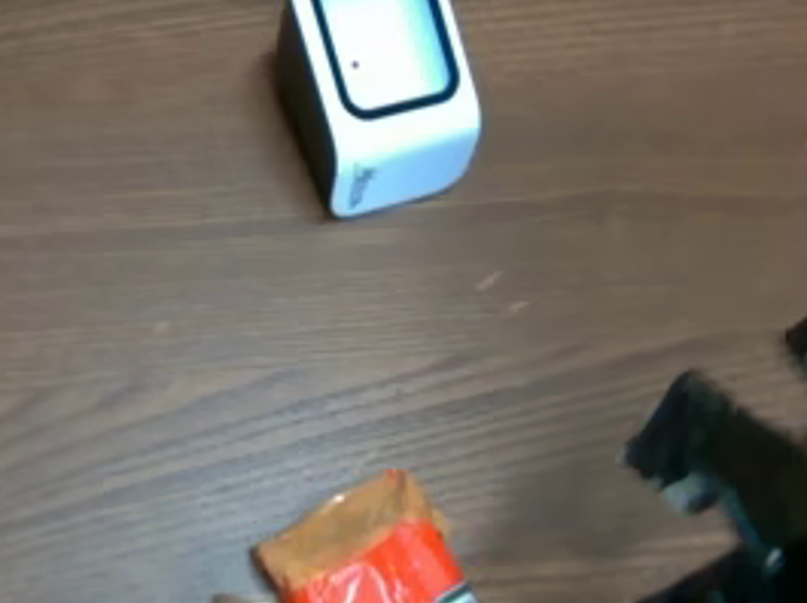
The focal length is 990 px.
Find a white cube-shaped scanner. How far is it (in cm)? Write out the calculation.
Position in the image: (376, 83)
Endpoints: (281, 100), (460, 49)
Span in the image = √((460 − 281)² + (100 − 49)²) = 186 px
Actual span ≈ 10.4 cm
Distance from the camera = focal length × actual span ÷ span in the image = 990 × 10.4 ÷ 186 = 55.4 cm
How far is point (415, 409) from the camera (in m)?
0.552
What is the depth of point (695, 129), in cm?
65.0
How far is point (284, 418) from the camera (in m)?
0.537
